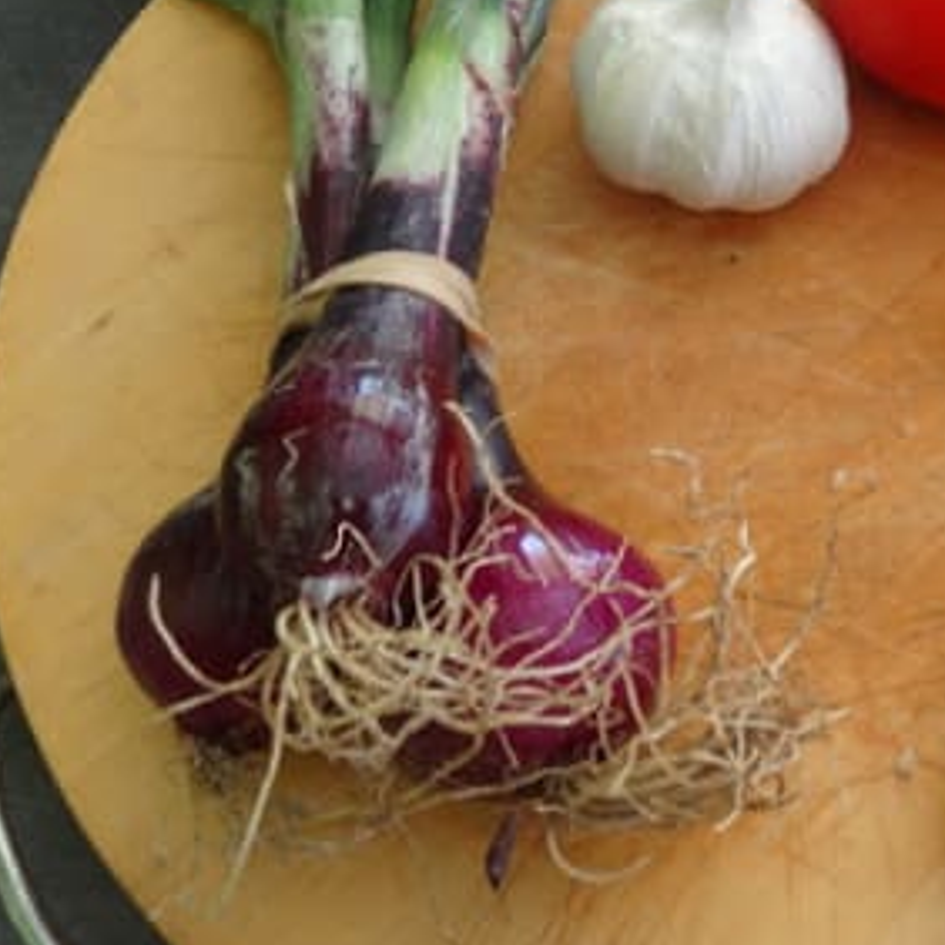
Q: Camera-to-garlic bulb at x=712, y=88 range? I need it in centimeters. A rough figure will do.
A: 51 centimetres.
